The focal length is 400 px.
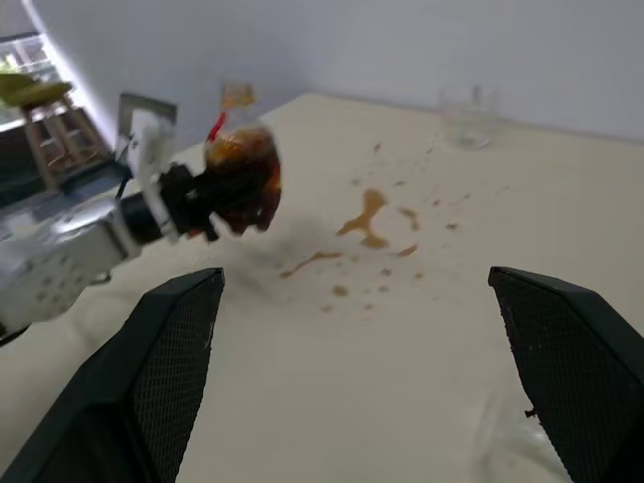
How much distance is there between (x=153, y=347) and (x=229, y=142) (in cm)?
32.6

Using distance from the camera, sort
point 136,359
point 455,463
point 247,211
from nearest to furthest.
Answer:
point 136,359
point 455,463
point 247,211

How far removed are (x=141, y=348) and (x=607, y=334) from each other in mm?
77

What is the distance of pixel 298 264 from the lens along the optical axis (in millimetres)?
436

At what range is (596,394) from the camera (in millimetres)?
66

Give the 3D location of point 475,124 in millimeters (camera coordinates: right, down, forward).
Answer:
(221, -170, 565)

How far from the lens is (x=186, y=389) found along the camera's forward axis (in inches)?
2.99

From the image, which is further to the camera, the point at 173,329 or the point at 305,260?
the point at 305,260

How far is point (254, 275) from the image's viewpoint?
433mm

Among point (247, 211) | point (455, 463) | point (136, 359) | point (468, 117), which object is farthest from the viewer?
point (468, 117)

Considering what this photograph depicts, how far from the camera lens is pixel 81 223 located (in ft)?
1.040

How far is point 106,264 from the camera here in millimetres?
332

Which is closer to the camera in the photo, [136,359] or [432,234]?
[136,359]

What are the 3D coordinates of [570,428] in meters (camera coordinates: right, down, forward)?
(0.046, 0.034, 0.072)

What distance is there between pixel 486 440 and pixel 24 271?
0.347 m

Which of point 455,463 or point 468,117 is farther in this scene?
point 468,117

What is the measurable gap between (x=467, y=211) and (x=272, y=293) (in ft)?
0.798

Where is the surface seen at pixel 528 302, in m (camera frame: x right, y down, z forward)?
(0.046, 0.013, 0.087)

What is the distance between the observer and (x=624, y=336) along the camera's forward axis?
0.066m

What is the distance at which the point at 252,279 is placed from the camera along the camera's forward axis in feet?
1.407

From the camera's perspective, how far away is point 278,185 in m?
0.393

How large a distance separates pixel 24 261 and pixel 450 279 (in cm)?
35.8
